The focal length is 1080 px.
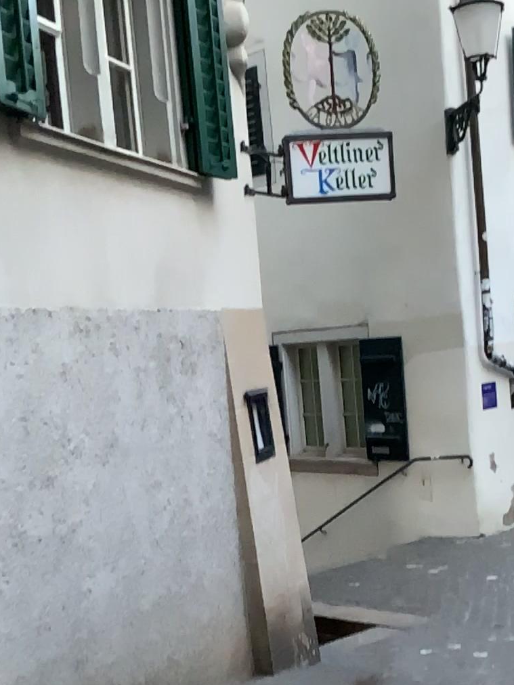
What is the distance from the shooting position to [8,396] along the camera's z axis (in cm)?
422

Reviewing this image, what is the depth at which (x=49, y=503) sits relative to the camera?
14.5ft

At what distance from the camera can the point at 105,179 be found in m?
5.14

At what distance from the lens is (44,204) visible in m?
4.60

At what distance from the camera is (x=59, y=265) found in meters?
4.68

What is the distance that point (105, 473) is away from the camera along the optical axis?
4.90 m
